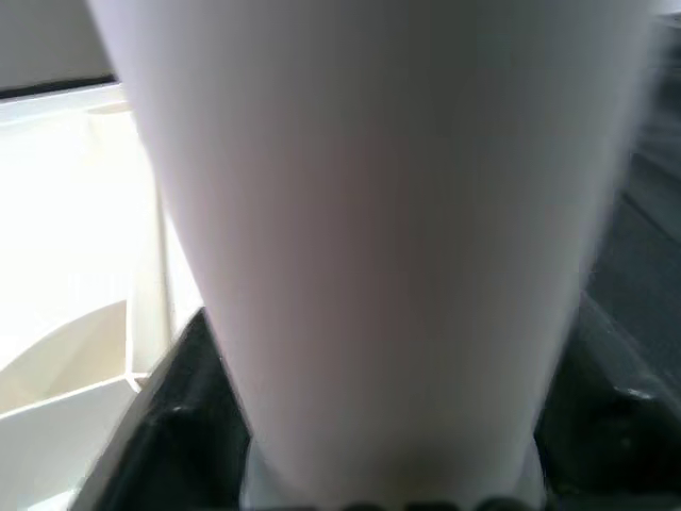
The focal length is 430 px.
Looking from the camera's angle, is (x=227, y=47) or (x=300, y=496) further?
(x=300, y=496)

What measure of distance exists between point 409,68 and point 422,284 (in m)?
0.024

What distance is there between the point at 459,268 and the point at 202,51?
0.035m

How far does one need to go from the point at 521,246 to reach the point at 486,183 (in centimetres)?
1.0

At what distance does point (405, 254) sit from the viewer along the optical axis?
4.8 centimetres

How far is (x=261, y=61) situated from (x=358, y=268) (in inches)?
0.93

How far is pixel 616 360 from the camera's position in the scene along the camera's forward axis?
62mm

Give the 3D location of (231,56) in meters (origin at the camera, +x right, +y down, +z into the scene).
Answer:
(-0.010, -0.018, 0.039)

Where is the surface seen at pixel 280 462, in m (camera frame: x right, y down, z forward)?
(-0.009, 0.031, 0.062)

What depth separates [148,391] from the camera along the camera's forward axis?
2.47 inches

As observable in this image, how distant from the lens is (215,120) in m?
0.043

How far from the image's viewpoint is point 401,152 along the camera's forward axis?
0.042 metres

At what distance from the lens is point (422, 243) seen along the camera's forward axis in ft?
0.154

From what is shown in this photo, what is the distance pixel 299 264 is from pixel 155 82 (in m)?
0.024

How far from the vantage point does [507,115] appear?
0.041 metres

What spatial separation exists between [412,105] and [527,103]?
1.1 cm

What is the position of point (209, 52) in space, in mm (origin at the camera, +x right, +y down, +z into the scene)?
(-12, -18, 40)

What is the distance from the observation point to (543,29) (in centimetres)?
3.8

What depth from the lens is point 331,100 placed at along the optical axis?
4.0 cm

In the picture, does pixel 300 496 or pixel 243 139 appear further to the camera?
pixel 300 496
